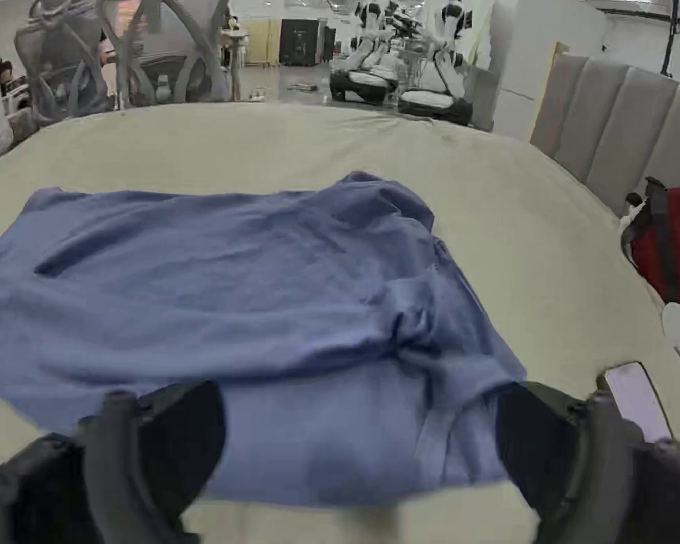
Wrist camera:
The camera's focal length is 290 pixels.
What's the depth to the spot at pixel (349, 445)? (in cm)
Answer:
~15.4 cm
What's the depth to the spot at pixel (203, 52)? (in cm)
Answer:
~81.1 cm
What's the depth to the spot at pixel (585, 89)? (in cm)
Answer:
~46.2 cm
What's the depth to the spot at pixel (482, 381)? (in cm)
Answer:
~16.8 cm
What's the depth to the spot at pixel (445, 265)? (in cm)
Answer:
~26.2 cm
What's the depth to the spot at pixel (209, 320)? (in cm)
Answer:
~20.8 cm
